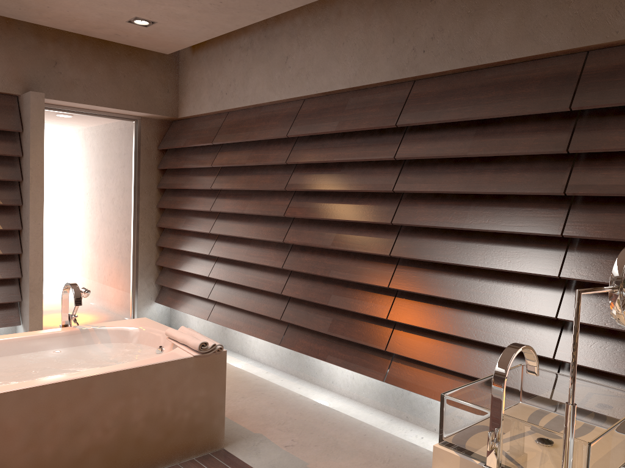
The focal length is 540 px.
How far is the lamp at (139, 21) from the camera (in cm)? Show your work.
Edges: (127, 21), (155, 22)
Real size: about 20.6 cm
Size in the image = sqrt((155 - 127)^2 + (22 - 21)^2) = 28 px
Depth = focal length * real size / size in the image = 540 * 20.6 / 28 = 397.3 cm
